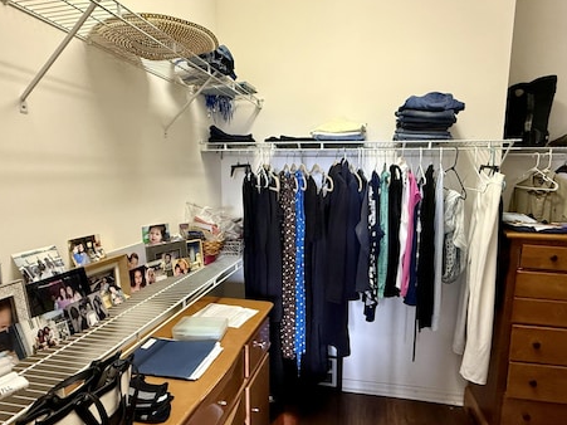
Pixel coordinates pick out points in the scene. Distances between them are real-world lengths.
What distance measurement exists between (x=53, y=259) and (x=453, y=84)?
212 centimetres

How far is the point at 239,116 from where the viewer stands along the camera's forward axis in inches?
91.0

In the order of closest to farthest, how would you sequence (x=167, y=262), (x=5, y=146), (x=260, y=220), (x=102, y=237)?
(x=5, y=146) → (x=102, y=237) → (x=167, y=262) → (x=260, y=220)

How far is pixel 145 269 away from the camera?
1.40m

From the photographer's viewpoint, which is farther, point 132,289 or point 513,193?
point 513,193

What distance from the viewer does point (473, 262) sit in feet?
5.85

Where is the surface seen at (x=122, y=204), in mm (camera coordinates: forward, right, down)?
(1370, -624, -29)

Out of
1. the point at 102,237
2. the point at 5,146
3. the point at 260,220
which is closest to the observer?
the point at 5,146

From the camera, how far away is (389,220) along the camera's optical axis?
178 centimetres

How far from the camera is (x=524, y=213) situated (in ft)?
6.61

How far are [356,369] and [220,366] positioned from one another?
1.57 m

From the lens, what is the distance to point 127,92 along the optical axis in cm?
141

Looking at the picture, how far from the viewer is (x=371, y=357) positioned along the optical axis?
2.28m

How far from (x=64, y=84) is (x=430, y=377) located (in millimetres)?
2478

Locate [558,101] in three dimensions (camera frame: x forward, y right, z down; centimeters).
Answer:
(215, 175, -70)

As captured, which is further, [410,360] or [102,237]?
[410,360]

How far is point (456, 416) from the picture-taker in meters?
2.08

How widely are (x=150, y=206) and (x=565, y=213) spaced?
7.45 feet

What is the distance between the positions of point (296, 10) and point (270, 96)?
52cm

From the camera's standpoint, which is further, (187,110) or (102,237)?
(187,110)

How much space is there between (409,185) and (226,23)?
1.56 metres

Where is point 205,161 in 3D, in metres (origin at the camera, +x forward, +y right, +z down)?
(2.13, -0.47, -0.31)

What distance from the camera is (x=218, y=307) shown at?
1504mm
